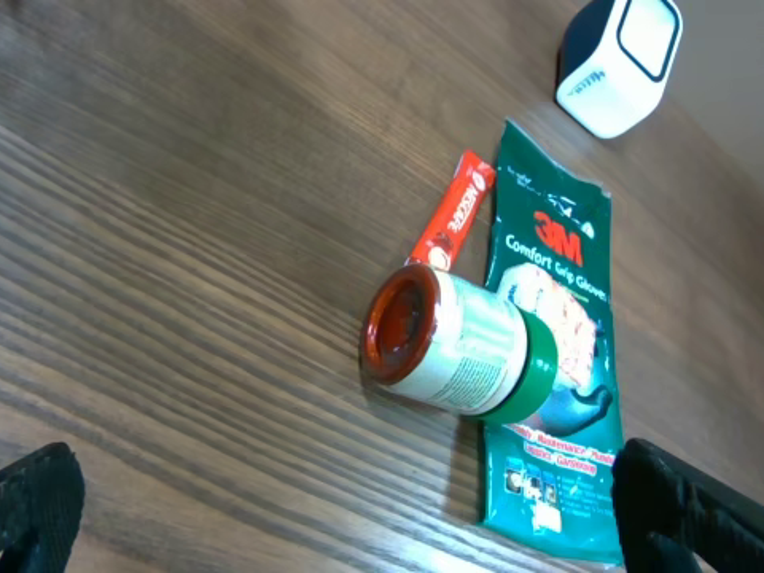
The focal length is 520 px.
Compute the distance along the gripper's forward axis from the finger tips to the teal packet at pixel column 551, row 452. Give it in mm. 172 mm
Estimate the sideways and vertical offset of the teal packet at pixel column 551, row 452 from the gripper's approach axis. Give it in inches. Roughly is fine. 5 in to the right, 6 in down
